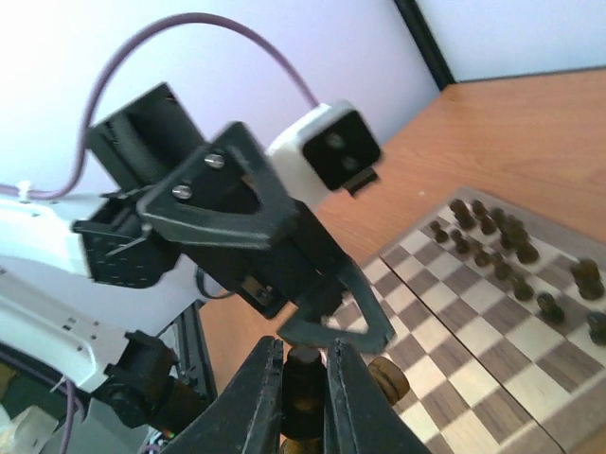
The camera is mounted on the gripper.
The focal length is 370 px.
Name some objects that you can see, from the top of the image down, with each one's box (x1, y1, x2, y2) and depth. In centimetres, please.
checkered chess board: [364, 188, 606, 454], 28.9 cm
dark brown chess piece: [450, 199, 476, 232], 40.4 cm
dark brown chess piece: [472, 200, 488, 219], 37.8 cm
dark brown chess piece: [490, 207, 512, 250], 34.3 cm
dark brown chess piece: [478, 215, 497, 236], 38.7 cm
dark brown chess piece: [505, 216, 540, 264], 32.1 cm
dark brown chess piece: [429, 220, 449, 243], 42.2 cm
dark brown chess piece: [450, 229, 470, 254], 39.6 cm
dark brown chess piece: [470, 240, 490, 268], 36.4 cm
dark brown chess piece: [490, 253, 513, 281], 33.9 cm
dark brown chess piece: [571, 258, 605, 301], 26.8 cm
dark brown chess piece: [509, 273, 534, 302], 31.0 cm
dark brown chess piece: [537, 292, 565, 323], 28.1 cm
dark brown chess piece: [587, 311, 606, 345], 24.5 cm

